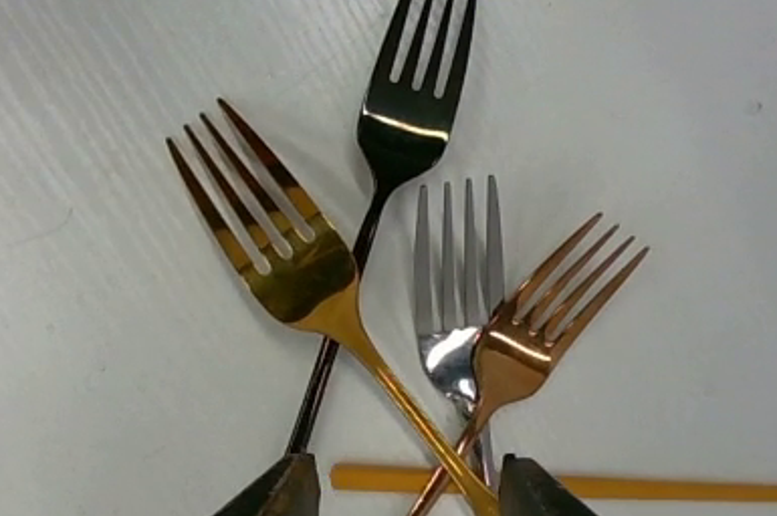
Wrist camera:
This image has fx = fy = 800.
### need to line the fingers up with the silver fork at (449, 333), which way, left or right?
Right.

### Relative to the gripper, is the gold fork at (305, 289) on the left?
Yes.

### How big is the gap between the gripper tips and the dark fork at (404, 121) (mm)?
102 millimeters.

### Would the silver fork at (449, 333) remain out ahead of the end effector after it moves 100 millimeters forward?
No.

